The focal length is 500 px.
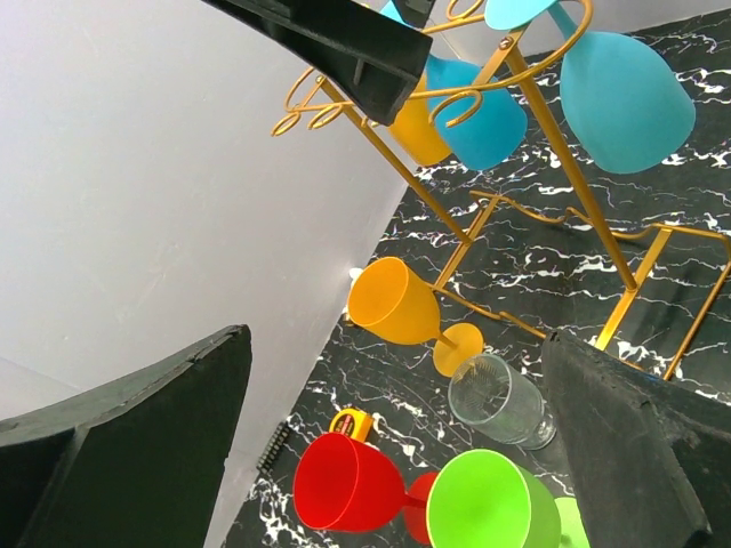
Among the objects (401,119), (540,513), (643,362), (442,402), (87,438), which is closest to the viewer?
(87,438)

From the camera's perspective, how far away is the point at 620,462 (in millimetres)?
94

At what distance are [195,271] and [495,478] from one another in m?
0.487

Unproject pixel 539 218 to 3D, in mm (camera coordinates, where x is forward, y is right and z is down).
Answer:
(631, 229, -73)

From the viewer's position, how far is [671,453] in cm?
7.6

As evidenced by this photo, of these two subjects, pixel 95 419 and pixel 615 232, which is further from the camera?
pixel 615 232

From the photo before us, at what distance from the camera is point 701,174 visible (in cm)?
52.0

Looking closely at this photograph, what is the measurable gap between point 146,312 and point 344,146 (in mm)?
391

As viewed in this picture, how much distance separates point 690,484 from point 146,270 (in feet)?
2.188

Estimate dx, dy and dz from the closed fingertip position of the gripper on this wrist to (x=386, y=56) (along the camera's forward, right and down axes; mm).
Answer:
(45, 0, -104)

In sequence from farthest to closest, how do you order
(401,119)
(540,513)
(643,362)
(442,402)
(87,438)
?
(442,402) → (401,119) → (643,362) → (540,513) → (87,438)

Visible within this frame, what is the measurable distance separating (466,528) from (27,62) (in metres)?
0.642

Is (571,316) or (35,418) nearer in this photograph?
(35,418)

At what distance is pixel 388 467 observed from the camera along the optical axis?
0.464 m

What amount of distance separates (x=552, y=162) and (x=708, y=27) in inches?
10.21

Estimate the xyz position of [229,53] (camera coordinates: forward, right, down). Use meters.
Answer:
(0.688, -0.184, -0.302)

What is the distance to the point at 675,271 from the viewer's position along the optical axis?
0.487 meters

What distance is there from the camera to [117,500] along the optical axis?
8.4cm

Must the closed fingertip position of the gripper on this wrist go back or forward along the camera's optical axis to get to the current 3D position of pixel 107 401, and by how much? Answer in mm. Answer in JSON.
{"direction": "back", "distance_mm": 57}

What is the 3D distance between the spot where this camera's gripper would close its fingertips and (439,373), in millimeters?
501

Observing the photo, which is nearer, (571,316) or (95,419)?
(95,419)

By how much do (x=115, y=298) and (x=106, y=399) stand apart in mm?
600

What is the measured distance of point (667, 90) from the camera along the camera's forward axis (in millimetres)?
343

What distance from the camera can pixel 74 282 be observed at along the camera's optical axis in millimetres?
605

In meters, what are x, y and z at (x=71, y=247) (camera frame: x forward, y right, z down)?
(0.600, -0.342, -0.031)

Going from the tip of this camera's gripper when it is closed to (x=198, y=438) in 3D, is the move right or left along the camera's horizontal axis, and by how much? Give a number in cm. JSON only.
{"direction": "left", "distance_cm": 4.7}

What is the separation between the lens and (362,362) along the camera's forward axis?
2.423 ft
